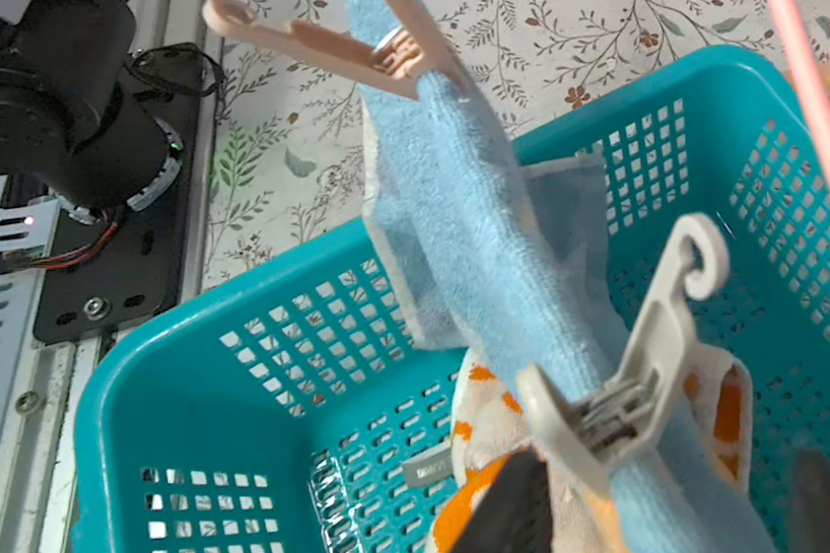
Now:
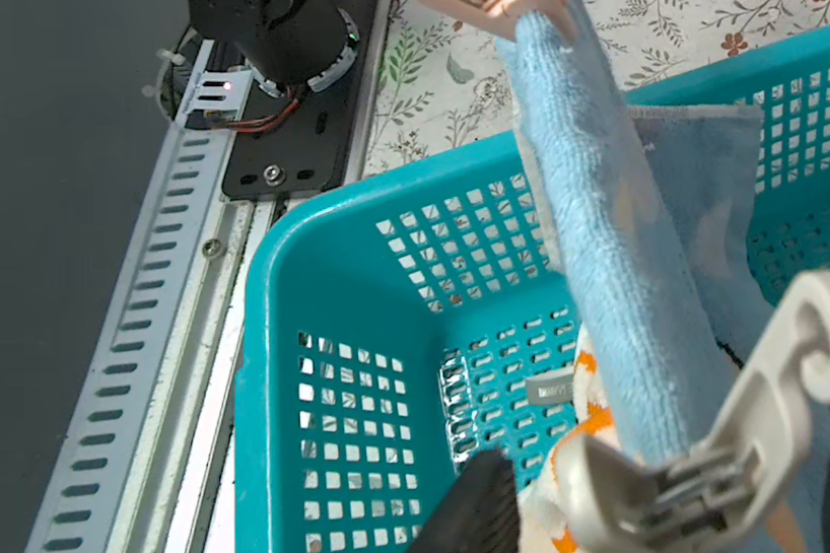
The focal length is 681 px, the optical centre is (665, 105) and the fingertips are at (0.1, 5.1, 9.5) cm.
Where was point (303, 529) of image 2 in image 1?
out of view
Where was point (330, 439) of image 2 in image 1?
out of view
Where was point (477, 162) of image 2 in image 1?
[328, 253]
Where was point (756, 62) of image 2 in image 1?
[599, 110]
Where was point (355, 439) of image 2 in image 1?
out of view
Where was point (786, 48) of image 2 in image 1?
[625, 94]
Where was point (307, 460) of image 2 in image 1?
out of view
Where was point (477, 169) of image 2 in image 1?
[328, 260]
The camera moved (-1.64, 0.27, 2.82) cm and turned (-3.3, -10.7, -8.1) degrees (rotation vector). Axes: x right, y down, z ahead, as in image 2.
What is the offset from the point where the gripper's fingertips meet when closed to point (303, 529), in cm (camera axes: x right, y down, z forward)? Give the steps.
Same point in image 1: out of view, so can't triangulate
Depth by eye ≈ 25.3 cm
Right of the camera ≈ -13.5 cm
Down from the camera ≈ 14.7 cm
Offset = (right, down, depth) - fingertips = (-13.5, 14.7, 25.3) - (0.1, 5.1, 9.5) = (-13.6, 9.6, 15.8) cm
Between the fingers? no
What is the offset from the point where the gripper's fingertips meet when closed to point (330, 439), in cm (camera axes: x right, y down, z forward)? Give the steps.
Same point in image 1: out of view, so can't triangulate
Depth by eye ≈ 28.6 cm
Right of the camera ≈ -14.1 cm
Down from the camera ≈ 13.1 cm
Offset = (right, down, depth) - fingertips = (-14.1, 13.1, 28.6) - (0.1, 5.1, 9.5) = (-14.2, 8.0, 19.1) cm
Between the fingers? no
